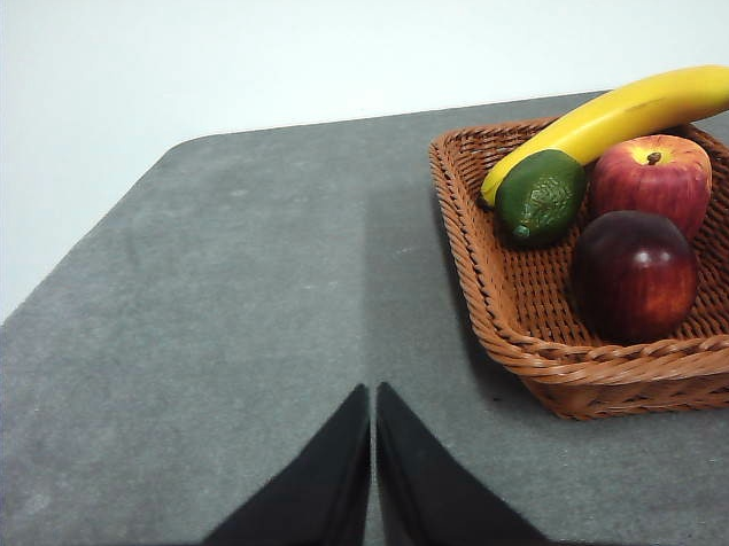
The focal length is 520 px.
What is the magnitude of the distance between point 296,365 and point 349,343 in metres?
0.04

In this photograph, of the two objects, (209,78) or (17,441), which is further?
(209,78)

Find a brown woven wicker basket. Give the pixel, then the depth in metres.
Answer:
(503, 307), 0.245 metres

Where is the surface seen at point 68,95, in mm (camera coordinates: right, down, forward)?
(-385, -231, 689)

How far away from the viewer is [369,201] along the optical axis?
1.599ft

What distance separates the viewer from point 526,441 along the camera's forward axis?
0.25m

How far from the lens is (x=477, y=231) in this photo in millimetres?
324

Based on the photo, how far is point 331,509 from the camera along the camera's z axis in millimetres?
74

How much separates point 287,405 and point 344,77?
0.51m

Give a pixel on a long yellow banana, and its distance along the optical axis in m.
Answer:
(618,118), 0.378 m

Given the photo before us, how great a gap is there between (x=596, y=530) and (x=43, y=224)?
0.83m

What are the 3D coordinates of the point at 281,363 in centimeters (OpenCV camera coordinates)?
(-5.0, 5.4, 31.4)

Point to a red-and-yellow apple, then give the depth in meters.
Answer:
[650,180], 0.301 meters

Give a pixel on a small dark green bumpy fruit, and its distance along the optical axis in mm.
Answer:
(540,196), 335 mm

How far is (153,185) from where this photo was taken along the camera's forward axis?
1.955 ft

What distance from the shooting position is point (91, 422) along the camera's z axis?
292 millimetres

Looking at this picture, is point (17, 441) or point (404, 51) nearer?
point (17, 441)

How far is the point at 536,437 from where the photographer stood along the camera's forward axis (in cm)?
24.7

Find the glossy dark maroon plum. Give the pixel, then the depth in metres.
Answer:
(634, 278), 0.252 metres

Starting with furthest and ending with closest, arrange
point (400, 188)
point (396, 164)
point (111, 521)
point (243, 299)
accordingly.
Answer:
point (396, 164), point (400, 188), point (243, 299), point (111, 521)

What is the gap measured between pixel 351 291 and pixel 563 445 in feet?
0.57

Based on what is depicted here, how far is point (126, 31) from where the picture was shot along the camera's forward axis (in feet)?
2.13
